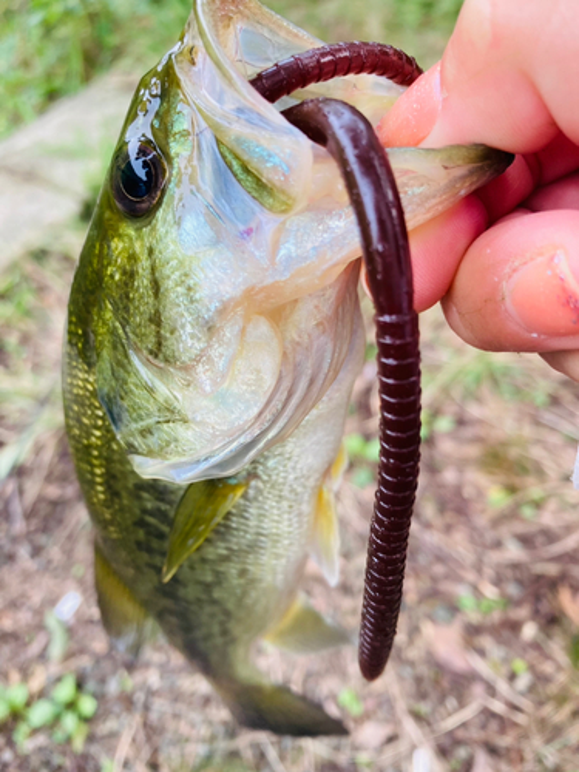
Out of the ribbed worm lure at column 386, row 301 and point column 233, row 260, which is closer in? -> The ribbed worm lure at column 386, row 301.
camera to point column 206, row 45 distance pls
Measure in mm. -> 164 mm.
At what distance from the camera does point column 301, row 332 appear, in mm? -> 188 mm.
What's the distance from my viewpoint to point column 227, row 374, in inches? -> 7.3 in.
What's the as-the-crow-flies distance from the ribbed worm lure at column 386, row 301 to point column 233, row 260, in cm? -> 4.3 cm.
